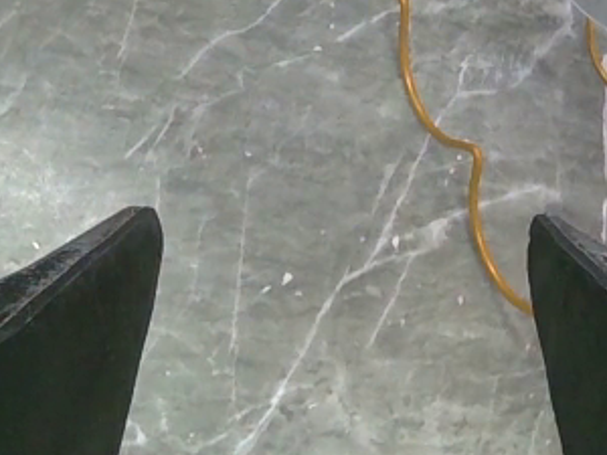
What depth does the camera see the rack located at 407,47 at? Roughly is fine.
0.48 meters

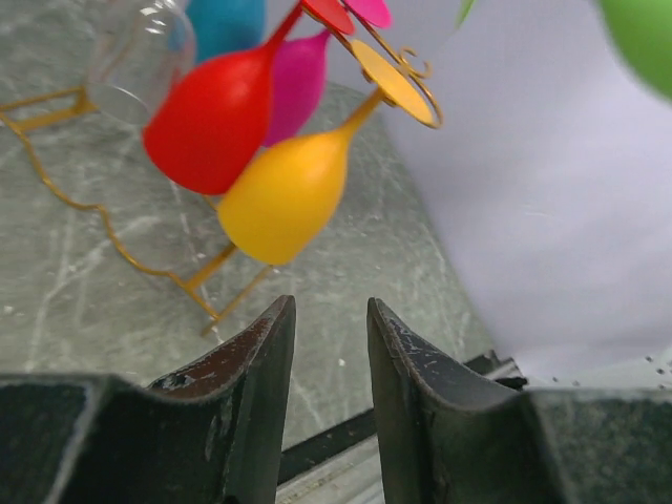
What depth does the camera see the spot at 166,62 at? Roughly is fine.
0.31 meters

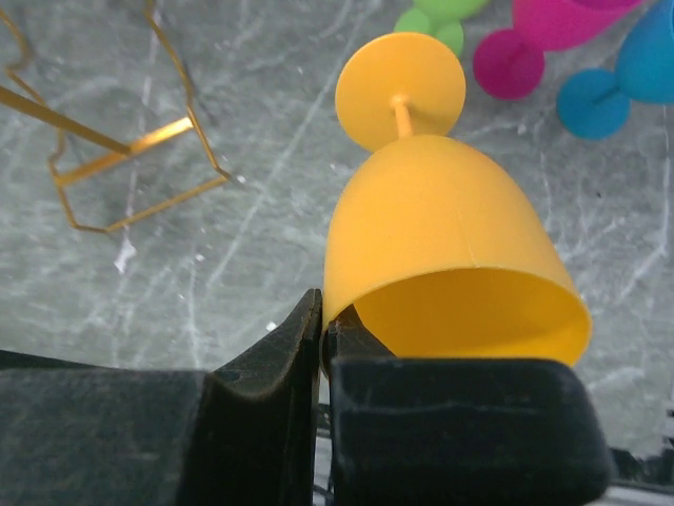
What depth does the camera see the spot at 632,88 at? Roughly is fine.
0.32 meters

